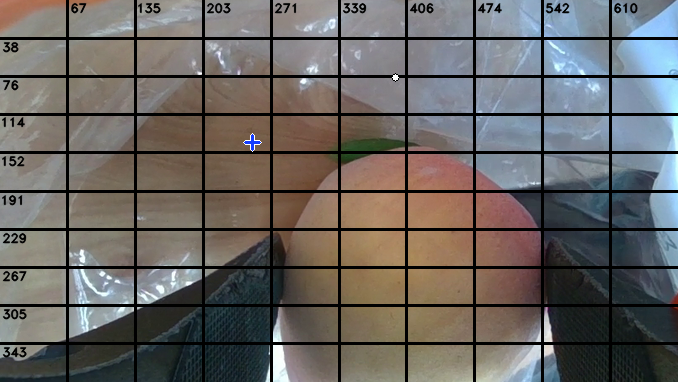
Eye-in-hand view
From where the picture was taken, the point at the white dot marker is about seventeen centimetres away.
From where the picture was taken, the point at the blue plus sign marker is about fifteen centimetres away.
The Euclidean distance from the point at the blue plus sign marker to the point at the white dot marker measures five centimetres.
